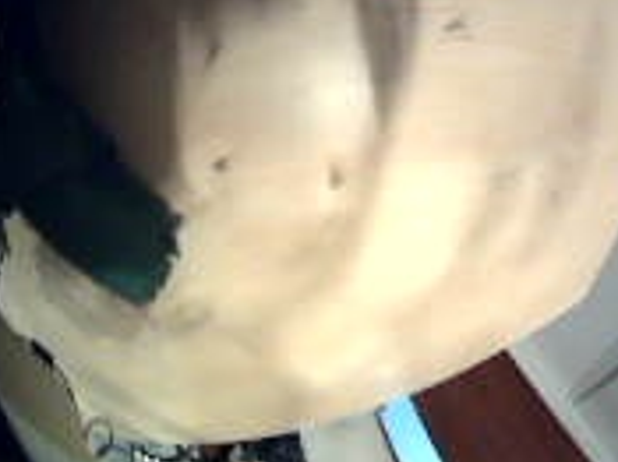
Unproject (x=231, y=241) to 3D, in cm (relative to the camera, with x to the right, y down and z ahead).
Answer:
(-2.8, 0.4, 10.0)

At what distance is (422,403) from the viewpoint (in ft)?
4.147

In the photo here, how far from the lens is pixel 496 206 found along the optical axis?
9.8cm

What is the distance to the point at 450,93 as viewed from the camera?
2.71 inches

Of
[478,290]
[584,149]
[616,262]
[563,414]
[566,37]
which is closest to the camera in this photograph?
[566,37]

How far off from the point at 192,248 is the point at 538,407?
1530 mm

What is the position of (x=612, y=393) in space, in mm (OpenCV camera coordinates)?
(1059, 746, 485)

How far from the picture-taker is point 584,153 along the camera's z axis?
3.20 inches

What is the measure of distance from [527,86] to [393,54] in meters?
0.056

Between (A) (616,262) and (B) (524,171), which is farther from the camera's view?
(A) (616,262)

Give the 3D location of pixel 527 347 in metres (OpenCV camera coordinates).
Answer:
(1.043, 0.669, 1.000)

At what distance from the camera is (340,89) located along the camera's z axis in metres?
0.070

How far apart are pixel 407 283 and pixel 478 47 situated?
10.7 cm

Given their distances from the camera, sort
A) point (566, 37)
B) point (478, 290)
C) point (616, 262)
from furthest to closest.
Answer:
1. point (616, 262)
2. point (478, 290)
3. point (566, 37)

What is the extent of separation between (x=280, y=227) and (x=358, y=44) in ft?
0.210

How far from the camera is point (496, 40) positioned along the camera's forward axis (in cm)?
5.6

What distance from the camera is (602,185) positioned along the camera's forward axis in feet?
0.311

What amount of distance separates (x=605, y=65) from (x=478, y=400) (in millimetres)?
1587

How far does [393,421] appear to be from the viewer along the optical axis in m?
1.266

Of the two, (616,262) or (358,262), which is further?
(616,262)

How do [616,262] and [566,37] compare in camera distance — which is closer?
[566,37]

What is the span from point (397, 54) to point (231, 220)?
74 millimetres

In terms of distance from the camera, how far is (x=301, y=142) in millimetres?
80
